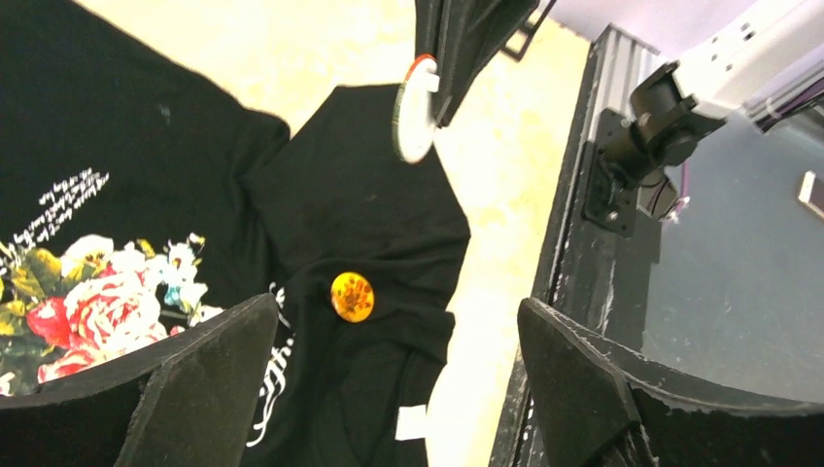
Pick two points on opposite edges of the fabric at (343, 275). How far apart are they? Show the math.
True size ≈ 17.3 cm
Opposite edges: (278, 275), (456, 276)
Size in pixels = √((456 − 278)² + (276 − 275)²) = 178 px
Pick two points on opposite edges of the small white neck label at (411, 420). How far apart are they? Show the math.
True size ≈ 2.6 cm
Opposite edges: (411, 407), (411, 439)
Size in pixels = 439 − 407 = 32 px
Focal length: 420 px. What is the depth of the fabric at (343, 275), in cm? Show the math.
Depth = focal length × true size ÷ size in pixels = 420 × 17.3 ÷ 178 = 40.8 cm
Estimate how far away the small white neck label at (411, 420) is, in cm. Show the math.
Depth = focal length × true size ÷ size in pixels = 420 × 2.6 ÷ 32 = 34.1 cm
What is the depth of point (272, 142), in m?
0.430
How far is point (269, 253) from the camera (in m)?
0.383
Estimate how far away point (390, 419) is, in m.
0.358
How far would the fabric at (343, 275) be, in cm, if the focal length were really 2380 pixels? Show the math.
Depth = focal length × true size ÷ size in pixels = 2380 × 17.3 ÷ 178 = 231.3 cm
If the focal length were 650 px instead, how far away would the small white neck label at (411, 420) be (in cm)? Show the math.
Depth = focal length × true size ÷ size in pixels = 650 × 2.6 ÷ 32 = 52.8 cm
